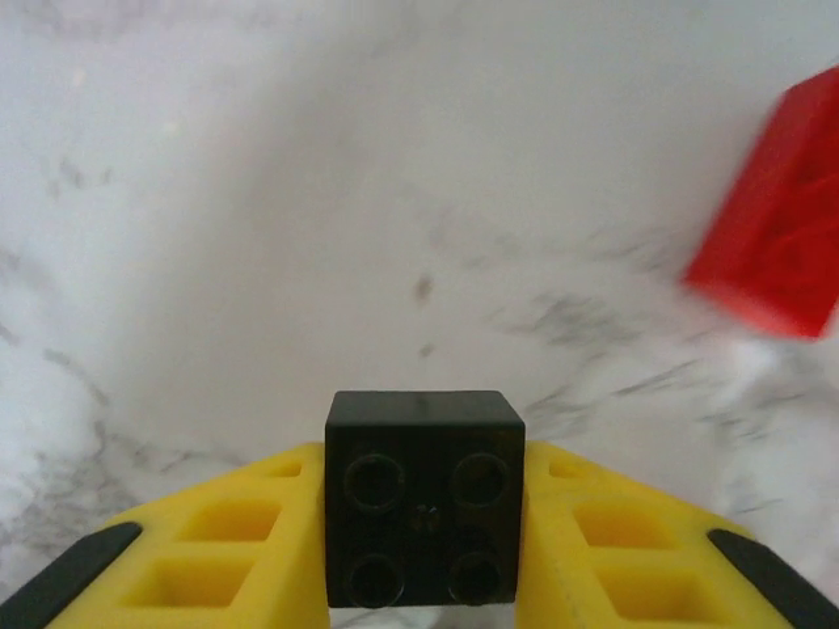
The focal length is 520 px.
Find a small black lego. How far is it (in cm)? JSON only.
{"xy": [425, 439], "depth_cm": 8.0}
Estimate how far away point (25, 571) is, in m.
0.13
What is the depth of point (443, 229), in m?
0.14
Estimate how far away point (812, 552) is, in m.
0.16
